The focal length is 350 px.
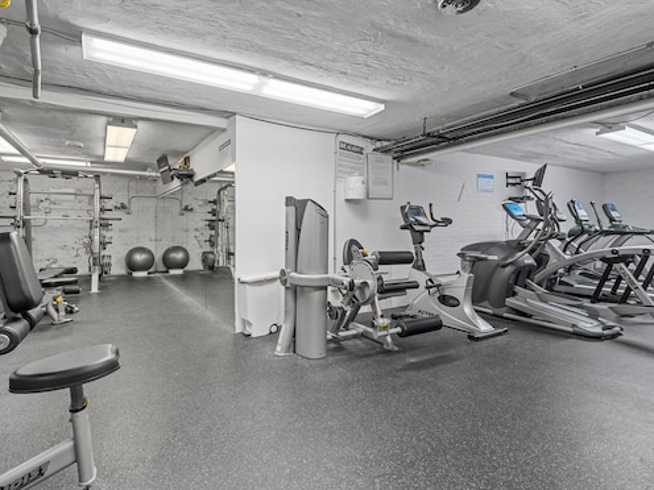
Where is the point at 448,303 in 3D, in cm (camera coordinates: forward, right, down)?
(407, 135, 65)

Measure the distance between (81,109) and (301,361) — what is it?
3154 mm

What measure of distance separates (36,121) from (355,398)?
473cm

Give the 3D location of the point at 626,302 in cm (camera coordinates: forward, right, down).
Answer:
(501, 396, 75)

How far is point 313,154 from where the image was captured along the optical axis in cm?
438

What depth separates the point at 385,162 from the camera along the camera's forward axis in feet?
16.8

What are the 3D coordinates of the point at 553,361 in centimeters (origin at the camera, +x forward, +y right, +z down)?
(329, 198, 102)

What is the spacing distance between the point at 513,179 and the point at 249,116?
4926 millimetres

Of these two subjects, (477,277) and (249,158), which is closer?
(249,158)

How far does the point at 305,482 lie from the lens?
1656mm

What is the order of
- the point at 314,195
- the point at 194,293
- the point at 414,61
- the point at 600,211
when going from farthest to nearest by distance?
the point at 600,211 → the point at 194,293 → the point at 314,195 → the point at 414,61

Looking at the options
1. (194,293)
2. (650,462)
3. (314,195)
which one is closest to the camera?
(650,462)

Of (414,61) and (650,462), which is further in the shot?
(414,61)

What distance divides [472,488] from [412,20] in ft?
8.21

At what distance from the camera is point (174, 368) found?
9.65ft

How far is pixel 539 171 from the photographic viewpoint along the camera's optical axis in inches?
178

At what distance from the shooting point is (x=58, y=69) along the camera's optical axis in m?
2.61

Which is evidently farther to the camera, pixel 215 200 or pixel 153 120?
pixel 215 200

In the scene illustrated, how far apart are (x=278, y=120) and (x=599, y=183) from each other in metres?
7.99

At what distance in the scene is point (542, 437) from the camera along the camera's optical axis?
2.08 metres

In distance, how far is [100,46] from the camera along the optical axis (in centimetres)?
221

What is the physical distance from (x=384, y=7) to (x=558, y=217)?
368 centimetres

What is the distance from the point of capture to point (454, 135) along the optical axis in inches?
177
